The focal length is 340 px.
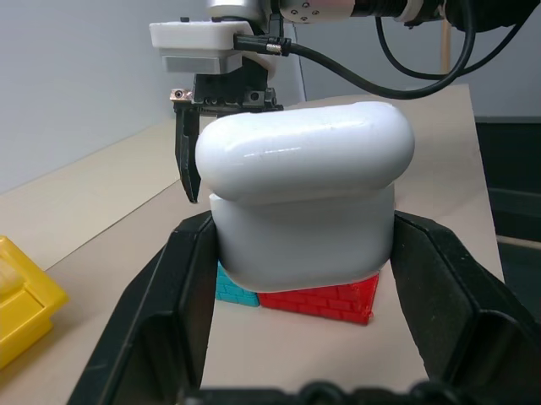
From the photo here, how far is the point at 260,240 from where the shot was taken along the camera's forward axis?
87mm

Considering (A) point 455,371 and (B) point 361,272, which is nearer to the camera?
(A) point 455,371

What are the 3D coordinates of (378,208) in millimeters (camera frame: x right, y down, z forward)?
(28, 1, 85)

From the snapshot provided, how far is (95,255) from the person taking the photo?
0.319 meters

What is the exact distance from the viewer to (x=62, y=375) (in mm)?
195

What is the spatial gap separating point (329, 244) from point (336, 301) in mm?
115

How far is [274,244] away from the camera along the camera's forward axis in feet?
0.285

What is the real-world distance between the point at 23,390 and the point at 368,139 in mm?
239

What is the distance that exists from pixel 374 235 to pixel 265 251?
0.029 metres

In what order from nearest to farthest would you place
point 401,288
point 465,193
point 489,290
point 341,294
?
point 489,290
point 401,288
point 341,294
point 465,193

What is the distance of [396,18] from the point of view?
0.960 ft

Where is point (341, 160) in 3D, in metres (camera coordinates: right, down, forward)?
(0.015, -0.009, 0.071)

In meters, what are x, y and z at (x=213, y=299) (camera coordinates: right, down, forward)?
(-0.015, 0.025, 0.088)

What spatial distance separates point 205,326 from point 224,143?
1.66 inches

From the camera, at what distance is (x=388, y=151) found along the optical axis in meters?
0.071

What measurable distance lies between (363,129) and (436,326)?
45 mm

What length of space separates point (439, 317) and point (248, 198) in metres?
0.048

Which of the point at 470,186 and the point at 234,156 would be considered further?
the point at 470,186

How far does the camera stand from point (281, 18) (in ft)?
0.814

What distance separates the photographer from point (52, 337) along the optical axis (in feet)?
0.746

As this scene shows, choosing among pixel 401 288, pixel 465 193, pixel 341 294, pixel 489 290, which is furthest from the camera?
pixel 465 193

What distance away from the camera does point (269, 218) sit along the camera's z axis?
0.085 metres

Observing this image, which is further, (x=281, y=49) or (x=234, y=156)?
(x=281, y=49)
